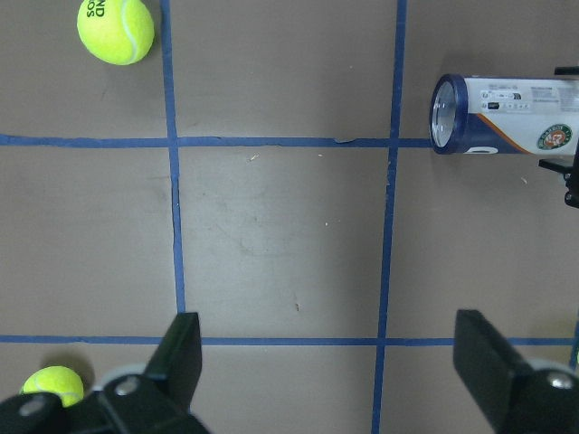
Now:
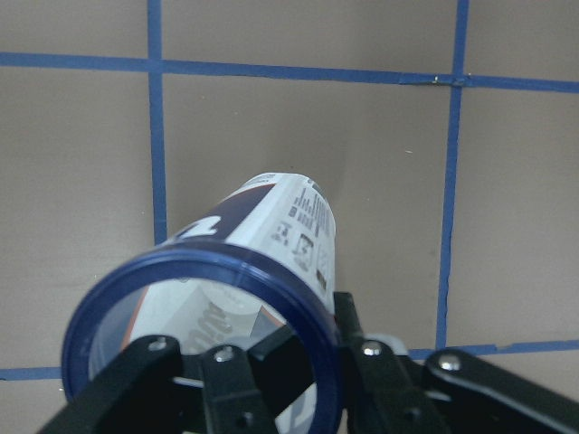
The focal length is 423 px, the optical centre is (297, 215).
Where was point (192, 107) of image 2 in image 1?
out of view
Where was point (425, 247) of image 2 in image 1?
out of view
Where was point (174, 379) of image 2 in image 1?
on the gripper
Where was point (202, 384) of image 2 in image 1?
on the gripper
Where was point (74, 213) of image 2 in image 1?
[339, 16]
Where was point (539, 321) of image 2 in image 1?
out of view
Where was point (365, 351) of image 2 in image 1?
on the gripper
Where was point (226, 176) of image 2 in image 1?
out of view
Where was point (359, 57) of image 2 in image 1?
out of view
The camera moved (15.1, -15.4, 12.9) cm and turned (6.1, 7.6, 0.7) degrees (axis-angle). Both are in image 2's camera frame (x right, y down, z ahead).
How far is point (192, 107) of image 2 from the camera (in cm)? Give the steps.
Same point in image 1: out of view, so can't triangulate
Depth: about 32.5 cm
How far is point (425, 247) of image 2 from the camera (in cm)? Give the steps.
Same point in image 1: out of view, so can't triangulate
Depth: about 36.6 cm
